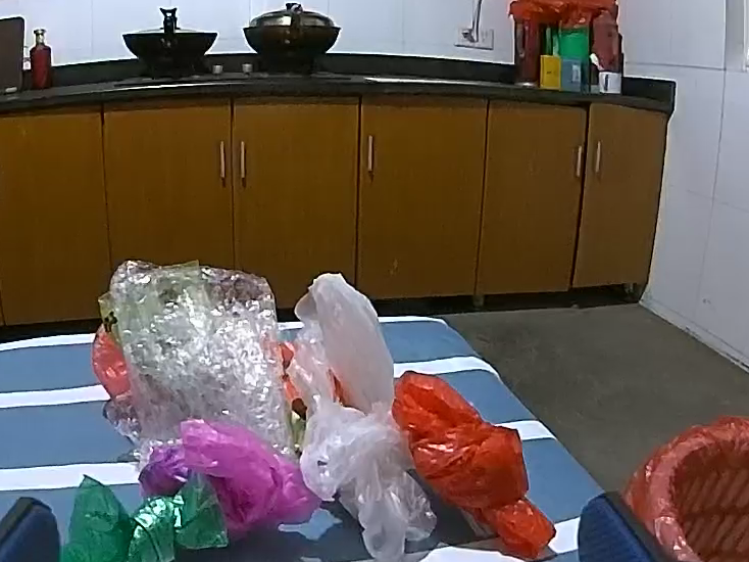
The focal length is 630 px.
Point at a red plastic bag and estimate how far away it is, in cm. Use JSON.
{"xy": [465, 456], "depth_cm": 36.2}
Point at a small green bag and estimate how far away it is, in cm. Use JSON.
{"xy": [134, 543], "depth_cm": 32.9}
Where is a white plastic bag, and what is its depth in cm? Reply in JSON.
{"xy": [353, 420], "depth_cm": 37.8}
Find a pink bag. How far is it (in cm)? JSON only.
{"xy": [246, 471], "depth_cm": 34.7}
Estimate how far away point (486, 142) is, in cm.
187.9
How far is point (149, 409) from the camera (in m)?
0.43
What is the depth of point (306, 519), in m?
0.37
